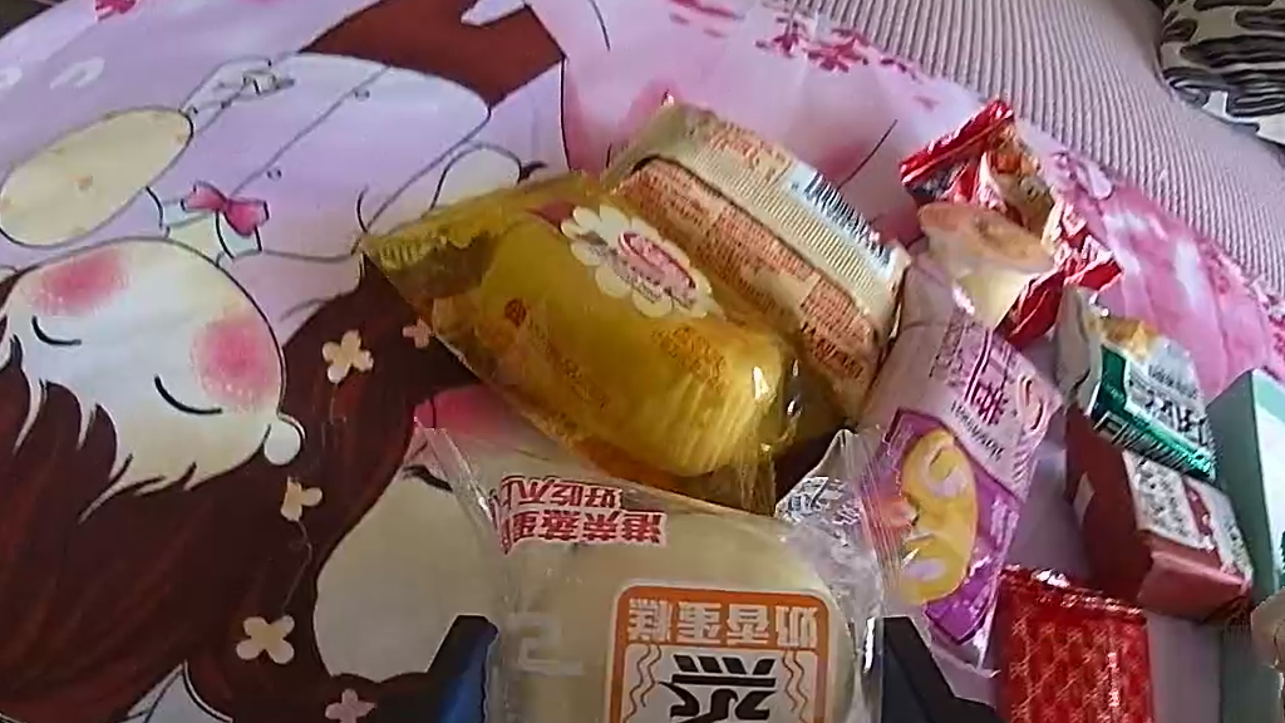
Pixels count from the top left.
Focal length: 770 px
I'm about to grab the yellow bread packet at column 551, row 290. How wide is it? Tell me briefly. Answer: The yellow bread packet at column 551, row 290 measures 2.1in across.
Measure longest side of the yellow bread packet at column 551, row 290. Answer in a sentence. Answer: The overall length of the yellow bread packet at column 551, row 290 works out to 3.7in.
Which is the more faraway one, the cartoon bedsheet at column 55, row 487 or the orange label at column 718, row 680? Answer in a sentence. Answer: Measured from the camera, the farther of the cartoon bedsheet at column 55, row 487 and the orange label at column 718, row 680 is the cartoon bedsheet.
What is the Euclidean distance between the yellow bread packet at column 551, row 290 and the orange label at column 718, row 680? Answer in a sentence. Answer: The direct distance between the yellow bread packet at column 551, row 290 and the orange label at column 718, row 680 works out to 3.6in.
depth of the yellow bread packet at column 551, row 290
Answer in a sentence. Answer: The yellow bread packet at column 551, row 290 sits 6.2in from the camera.
